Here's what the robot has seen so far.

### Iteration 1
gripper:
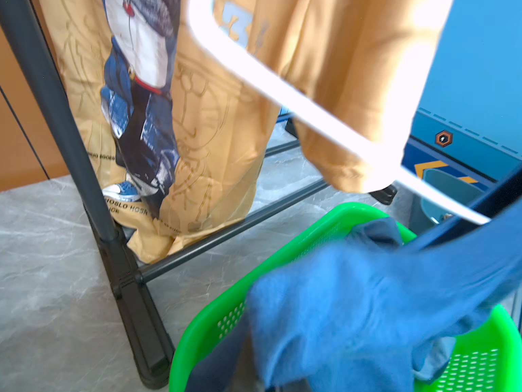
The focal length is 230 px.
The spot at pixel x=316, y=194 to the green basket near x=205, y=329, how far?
393 mm.
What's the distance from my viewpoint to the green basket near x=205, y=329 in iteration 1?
229 mm.
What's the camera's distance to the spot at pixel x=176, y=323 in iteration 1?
313 mm.

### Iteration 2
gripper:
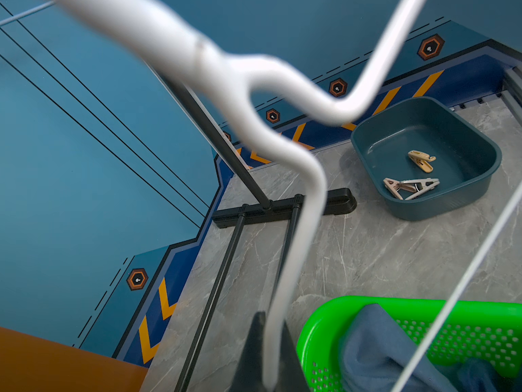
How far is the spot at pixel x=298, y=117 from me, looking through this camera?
671 mm.
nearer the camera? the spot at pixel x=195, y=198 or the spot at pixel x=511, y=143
The spot at pixel x=511, y=143.
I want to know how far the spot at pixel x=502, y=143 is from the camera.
372 mm.
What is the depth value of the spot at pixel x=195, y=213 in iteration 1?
308 mm.

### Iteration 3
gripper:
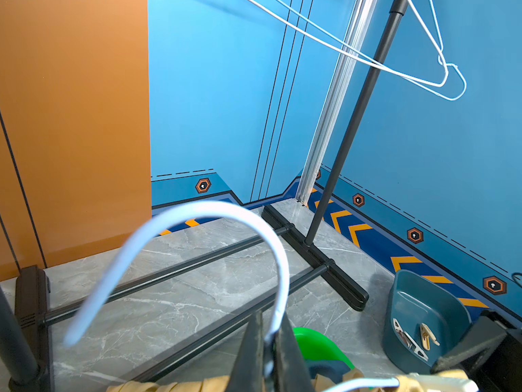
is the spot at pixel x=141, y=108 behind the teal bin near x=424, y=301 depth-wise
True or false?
False.
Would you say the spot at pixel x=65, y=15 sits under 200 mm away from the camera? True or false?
False.
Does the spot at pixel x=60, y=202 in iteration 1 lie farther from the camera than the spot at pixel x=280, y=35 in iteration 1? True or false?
True.
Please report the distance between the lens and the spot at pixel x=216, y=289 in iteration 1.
353 mm.
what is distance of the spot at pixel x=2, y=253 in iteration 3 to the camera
426 mm.
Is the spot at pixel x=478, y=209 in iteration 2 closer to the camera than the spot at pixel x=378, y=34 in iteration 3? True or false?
True.
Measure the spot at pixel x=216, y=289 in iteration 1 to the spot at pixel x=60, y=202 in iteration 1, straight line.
318 mm.
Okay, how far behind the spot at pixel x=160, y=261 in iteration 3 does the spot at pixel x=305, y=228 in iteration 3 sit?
231 mm.
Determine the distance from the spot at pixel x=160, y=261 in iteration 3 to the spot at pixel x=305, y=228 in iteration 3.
449 mm.
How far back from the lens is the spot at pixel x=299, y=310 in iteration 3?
510 mm.
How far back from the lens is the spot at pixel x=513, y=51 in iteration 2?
433 mm.
